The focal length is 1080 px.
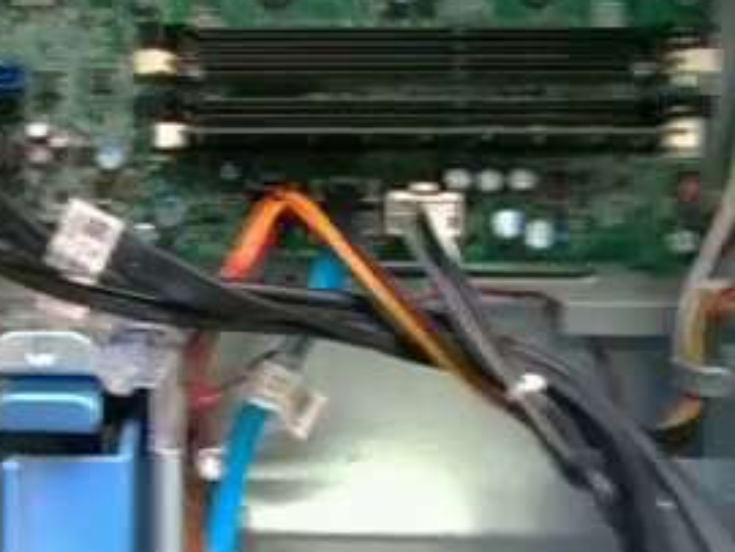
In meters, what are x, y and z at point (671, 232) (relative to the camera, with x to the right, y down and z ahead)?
(0.087, -0.013, 0.336)

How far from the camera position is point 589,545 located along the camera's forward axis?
0.35m

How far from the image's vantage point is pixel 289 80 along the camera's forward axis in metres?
0.31

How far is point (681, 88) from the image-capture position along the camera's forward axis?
323 mm

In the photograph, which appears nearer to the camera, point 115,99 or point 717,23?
point 115,99

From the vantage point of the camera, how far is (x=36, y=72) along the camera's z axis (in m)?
0.31

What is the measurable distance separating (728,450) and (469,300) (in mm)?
81

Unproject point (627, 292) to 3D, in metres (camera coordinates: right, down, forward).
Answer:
(0.077, 0.005, 0.343)

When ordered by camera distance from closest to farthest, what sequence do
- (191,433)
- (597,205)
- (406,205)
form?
(191,433)
(406,205)
(597,205)

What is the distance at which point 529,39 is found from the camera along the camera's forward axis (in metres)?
0.32

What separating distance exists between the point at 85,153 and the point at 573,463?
16.0 centimetres

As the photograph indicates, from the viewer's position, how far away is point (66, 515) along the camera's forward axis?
0.18 metres

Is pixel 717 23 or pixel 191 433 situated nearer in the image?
pixel 191 433

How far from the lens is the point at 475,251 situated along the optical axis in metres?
0.33

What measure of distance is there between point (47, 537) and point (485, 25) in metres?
0.21

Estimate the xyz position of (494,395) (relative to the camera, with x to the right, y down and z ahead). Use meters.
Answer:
(0.030, 0.030, 0.276)

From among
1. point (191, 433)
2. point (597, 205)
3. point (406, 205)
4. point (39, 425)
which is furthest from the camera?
point (597, 205)

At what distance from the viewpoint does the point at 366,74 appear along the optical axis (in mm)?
315

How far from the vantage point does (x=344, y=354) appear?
34.2cm

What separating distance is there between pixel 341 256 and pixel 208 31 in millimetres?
84

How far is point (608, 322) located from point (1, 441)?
212mm

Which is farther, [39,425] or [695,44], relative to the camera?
[695,44]

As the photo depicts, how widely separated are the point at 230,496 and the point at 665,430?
121 millimetres
